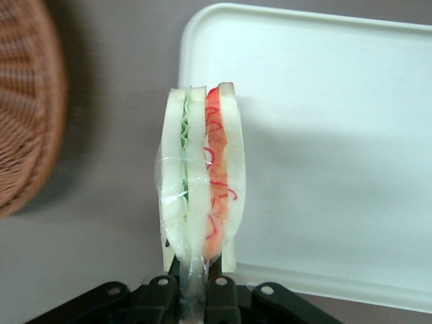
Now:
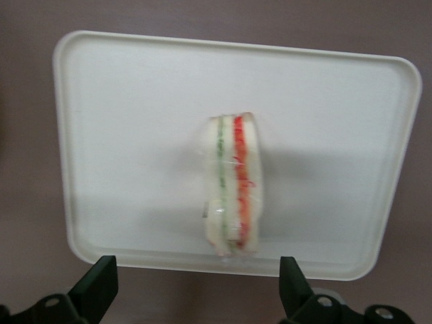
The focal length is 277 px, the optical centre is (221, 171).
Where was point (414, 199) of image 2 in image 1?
out of view
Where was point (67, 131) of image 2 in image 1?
hidden
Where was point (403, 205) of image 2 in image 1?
out of view
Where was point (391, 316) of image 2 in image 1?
on the gripper
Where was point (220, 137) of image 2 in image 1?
moved
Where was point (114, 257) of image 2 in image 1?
on the gripper
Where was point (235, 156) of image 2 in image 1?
moved
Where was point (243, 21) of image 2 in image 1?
out of view
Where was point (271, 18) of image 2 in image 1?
out of view
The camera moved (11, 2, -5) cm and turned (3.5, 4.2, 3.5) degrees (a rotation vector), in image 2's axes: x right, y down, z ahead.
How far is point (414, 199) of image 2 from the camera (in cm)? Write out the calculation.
Same point in image 1: out of view, so can't triangulate
Depth by eye ≈ 32.6 cm
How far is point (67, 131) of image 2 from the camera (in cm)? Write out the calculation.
Same point in image 1: hidden, so can't triangulate
Depth by eye ≈ 30.7 cm
